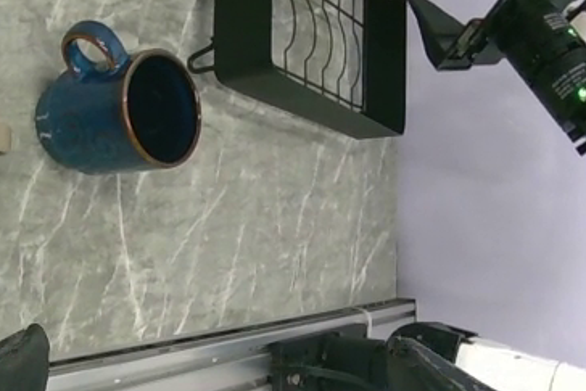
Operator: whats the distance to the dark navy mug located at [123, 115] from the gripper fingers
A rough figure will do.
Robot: roughly 204 millimetres
